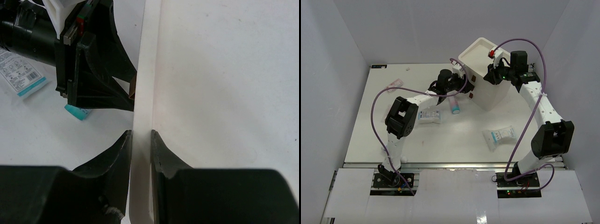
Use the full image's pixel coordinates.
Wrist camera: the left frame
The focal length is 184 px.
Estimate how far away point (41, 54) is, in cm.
19.0
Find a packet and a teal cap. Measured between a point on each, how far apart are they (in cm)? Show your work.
Packet: at (18, 75), depth ≈ 35.9 cm
Teal cap: at (77, 112), depth ≈ 35.3 cm
Difference in the image plane ≈ 14.1 cm
Depth difference = 35.9 − 35.3 = 0.6 cm
Total distance = √(difference in the image plane² + depth difference²) = √(14.1² + 0.6²) = 14.1 cm
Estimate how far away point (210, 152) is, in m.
0.154
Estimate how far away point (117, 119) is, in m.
0.395
